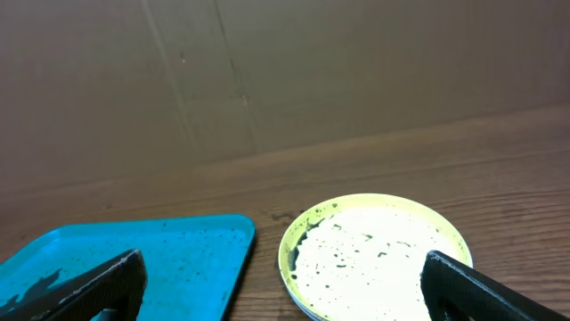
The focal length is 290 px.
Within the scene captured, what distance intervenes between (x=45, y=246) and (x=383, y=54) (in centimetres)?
67.6

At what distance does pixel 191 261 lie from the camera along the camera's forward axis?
37.6 centimetres

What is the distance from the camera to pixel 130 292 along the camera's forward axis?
0.282ft

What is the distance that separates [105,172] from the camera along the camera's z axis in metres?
0.720

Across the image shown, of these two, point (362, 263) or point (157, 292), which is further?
point (157, 292)

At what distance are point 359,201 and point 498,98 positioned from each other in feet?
1.203

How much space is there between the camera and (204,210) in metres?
0.489

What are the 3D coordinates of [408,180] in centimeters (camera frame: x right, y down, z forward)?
(18.8, 3.2, 42.9)

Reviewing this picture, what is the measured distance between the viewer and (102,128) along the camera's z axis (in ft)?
2.182

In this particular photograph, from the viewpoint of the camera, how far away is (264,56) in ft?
1.794

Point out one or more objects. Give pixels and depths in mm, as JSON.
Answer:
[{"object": "speckled white plate", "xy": [374, 259], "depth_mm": 301}, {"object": "brown wall", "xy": [266, 72], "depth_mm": 560}]

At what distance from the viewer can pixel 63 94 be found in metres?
0.639

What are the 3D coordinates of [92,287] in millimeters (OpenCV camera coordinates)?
(-46, 31, 70)

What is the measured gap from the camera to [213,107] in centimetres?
60.6

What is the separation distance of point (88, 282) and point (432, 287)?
0.314ft

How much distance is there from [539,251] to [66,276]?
0.576m

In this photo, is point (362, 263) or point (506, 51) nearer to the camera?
point (362, 263)
